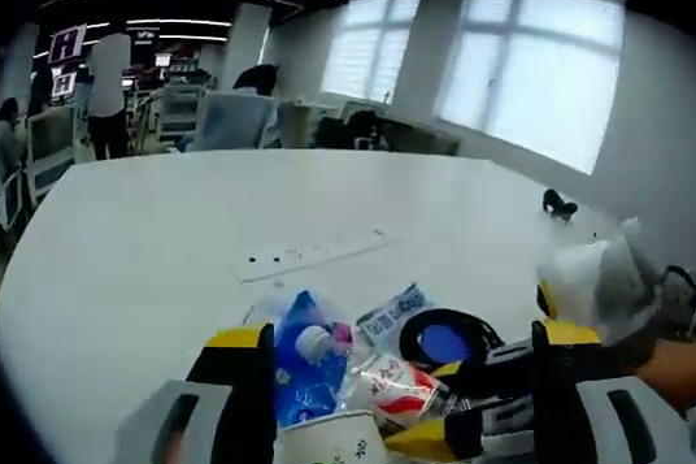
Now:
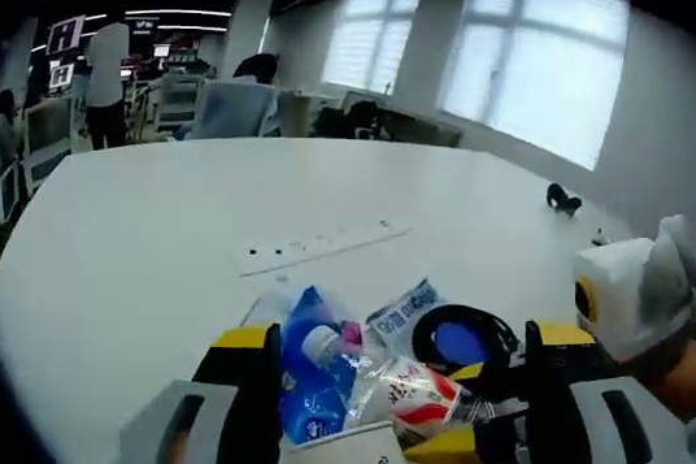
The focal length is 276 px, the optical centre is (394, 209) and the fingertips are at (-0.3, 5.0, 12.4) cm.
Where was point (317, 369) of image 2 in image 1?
[309, 365]
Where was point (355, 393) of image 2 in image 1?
[343, 387]
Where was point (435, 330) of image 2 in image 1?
[422, 332]
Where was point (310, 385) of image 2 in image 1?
[303, 380]
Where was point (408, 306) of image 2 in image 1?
[396, 309]
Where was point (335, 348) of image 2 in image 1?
[326, 345]
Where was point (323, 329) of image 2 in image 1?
[315, 328]
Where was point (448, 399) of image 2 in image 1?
[425, 393]
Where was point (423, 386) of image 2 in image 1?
[403, 380]
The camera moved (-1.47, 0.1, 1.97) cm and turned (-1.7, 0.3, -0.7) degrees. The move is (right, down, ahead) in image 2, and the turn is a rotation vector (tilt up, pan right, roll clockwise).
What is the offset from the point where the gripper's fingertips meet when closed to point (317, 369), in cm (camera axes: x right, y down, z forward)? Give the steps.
Match in image 1: (309, 365)
Lens distortion: large, but it has little effect on this depth
Corrected for the turn = (309, 365) rotated by (1.7, -0.3, 0.7) degrees = (307, 354)
Disparity in y = 354 - 369 = -15 px
Pixels from centre = 354 - 209 = 145 px
Depth = (focal length × move down - pixels from centre × move ahead) / disparity = (276 × 0.1 - 145 × 1.97) / (-15) = (27.6 - 285.65) / (-15) = -258.05 / (-15) = 17.2 cm
Right of the camera ≈ -5.7 cm
Down from the camera ≈ 11.7 cm
From the fingertips = (right, down, depth) - fingertips = (-5.7, 11.7, 17.2) - (-0.3, 5.0, 12.4) = (-5.4, 6.7, 4.8) cm
Would closing now pinch that exact spot? no
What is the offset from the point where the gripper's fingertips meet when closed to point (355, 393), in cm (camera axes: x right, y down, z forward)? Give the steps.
Match in image 1: (343, 387)
Lens distortion: large, but it has little effect on this depth
Corrected for the turn = (343, 387) rotated by (1.7, -0.3, 0.7) degrees = (340, 375)
Disparity in y = 375 - 393 = -18 px
Pixels from centre = 375 - 209 = 166 px
Depth = (focal length × move down - pixels from centre × move ahead) / disparity = (276 × 0.1 - 166 × 1.97) / (-18) = (27.6 - 327.02) / (-18) = -299.42 / (-18) = 16.6 cm
Right of the camera ≈ -2.9 cm
Down from the camera ≈ 13.3 cm
From the fingertips = (right, down, depth) - fingertips = (-2.9, 13.3, 16.6) - (-0.3, 5.0, 12.4) = (-2.6, 8.3, 4.2) cm
Would closing now pinch that exact spot? no
